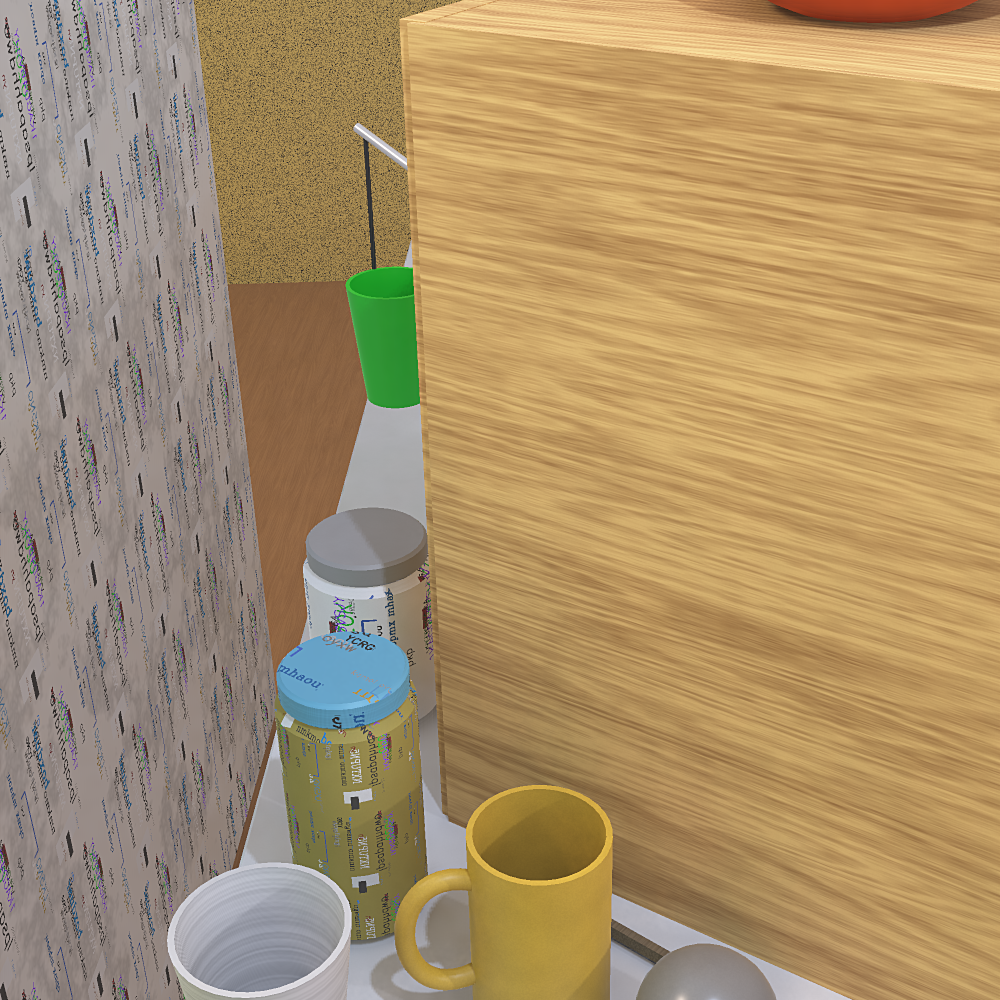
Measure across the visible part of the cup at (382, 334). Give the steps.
Real span ≈ 10.8 cm
Opposite edges: (379, 268), (386, 407)
Span in pixels = sqrt((386 - 379)^2 + (407 - 268)^2) = 139 px
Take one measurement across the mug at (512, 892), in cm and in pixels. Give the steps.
Real span ≈ 9.3 cm
Opposite edges: (409, 890), (611, 894)
Span in pixels = sqrt((611 - 409)^2 + (894 - 890)^2) = 202 px
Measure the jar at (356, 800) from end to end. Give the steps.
Real span ≈ 16.1 cm
Opposite edges: (336, 632), (373, 937)
Span in pixels = sqrt((373 - 336)^2 + (937 - 632)^2) = 307 px
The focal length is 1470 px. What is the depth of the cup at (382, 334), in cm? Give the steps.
Distance = focal length * real span / span in pixels = 1470 * 10.8 / 139 = 114.2 cm
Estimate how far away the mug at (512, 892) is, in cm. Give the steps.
Distance = focal length * real span / span in pixels = 1470 * 9.3 / 202 = 67.7 cm
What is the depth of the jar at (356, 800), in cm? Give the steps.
Distance = focal length * real span / span in pixels = 1470 * 16.1 / 307 = 77.1 cm
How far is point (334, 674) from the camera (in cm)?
71.3
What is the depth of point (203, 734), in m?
1.759
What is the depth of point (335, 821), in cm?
72.1
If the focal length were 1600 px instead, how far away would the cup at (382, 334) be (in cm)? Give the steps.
Distance = focal length * real span / span in pixels = 1600 * 10.8 / 139 = 124.3 cm
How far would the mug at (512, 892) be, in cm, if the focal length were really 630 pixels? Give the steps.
Distance = focal length * real span / span in pixels = 630 * 9.3 / 202 = 29.0 cm
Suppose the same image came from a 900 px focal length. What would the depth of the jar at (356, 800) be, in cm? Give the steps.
Distance = focal length * real span / span in pixels = 900 * 16.1 / 307 = 47.2 cm
